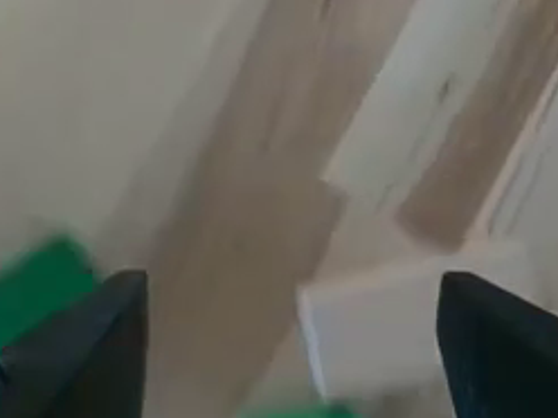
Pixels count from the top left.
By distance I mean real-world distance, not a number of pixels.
How long would a straight line from the point at <556, 142> to the point at <419, 189> be? Roughly is fine.
about 0.04 meters
depth from camera for the point at <543, 344>
Roughly is fine.
about 0.08 meters
What's the distance to the point at <419, 189> from the camera position? Roughly is fine.
about 0.21 meters
depth of the point at <491, 30>
Roughly is fine.
about 0.21 meters
In this picture, how far from the camera is the point at <298, 230>? Roughly is fine.
about 0.20 meters
Is the point at <556, 142> less than 0.44 meters out from the lens?
yes
